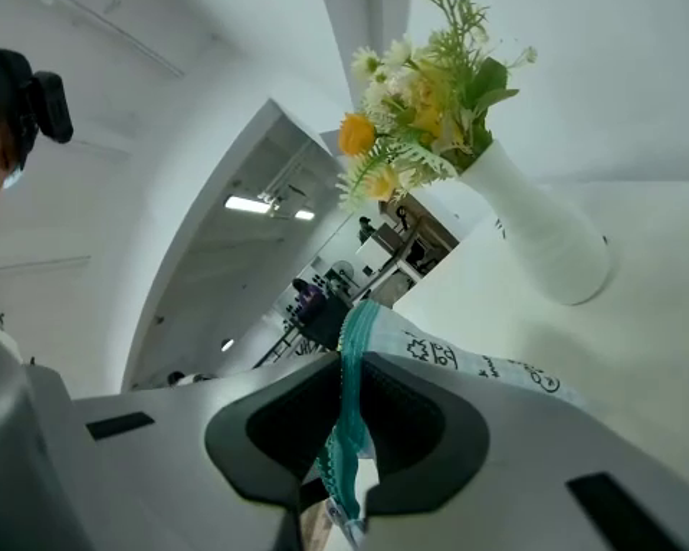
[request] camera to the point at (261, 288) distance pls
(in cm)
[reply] roughly 479.6 centimeters
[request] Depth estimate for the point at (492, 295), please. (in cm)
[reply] roughly 34.5 centimeters
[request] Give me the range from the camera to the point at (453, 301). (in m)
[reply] roughly 0.460 meters
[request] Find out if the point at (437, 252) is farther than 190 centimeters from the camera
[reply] yes
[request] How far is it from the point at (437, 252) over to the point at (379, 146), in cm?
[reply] roughly 332.5 centimeters
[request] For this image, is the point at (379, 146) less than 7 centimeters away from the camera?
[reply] no
